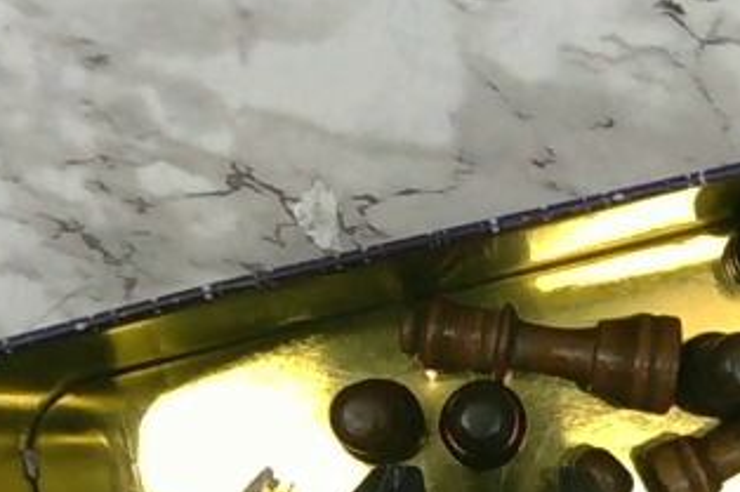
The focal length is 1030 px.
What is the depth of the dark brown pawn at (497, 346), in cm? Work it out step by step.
Actual span ~ 4.8 cm
Edge pixels: (399, 337), (678, 365)
Apparent span = sqrt((678 - 399)**2 + (365 - 337)**2) = 280 px
Depth = focal length * actual span / apparent span = 1030 * 4.8 / 280 = 17.7 cm
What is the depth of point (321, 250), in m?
0.195
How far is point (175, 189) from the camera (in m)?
0.194
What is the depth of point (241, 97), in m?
0.196
